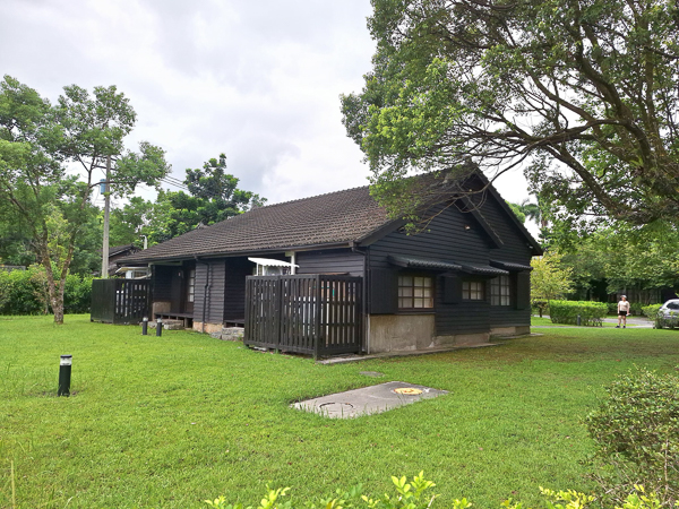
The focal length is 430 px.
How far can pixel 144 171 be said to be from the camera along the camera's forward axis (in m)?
18.9

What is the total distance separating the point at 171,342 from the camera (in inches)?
499

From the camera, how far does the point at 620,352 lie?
1241 cm

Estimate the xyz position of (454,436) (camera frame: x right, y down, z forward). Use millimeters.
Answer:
(1256, 1985, 4715)

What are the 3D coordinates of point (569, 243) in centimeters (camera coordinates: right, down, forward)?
(754, -35, 1412)

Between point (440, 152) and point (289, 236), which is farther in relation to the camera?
point (289, 236)

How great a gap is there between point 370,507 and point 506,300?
652 inches

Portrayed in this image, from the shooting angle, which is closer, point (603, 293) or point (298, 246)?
point (298, 246)

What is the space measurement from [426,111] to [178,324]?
12886mm

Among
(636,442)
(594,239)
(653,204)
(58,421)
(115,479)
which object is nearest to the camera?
(636,442)

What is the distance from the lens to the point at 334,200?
17.2 metres

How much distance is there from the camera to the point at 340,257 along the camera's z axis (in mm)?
11773

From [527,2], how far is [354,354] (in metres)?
8.43

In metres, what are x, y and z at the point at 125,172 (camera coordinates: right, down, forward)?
(-9.50, -3.63, 19.11)

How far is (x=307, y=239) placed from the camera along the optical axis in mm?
12531

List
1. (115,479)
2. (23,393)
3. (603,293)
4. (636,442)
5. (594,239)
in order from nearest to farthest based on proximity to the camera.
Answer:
(636,442) < (115,479) < (23,393) < (594,239) < (603,293)

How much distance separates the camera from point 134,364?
867cm

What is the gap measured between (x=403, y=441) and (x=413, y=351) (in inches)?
298

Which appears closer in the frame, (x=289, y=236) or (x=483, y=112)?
(x=483, y=112)

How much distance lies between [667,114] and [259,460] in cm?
1151

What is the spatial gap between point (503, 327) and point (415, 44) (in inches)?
443

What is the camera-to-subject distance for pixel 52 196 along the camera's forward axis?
1689 centimetres

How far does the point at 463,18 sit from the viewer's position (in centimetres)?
991
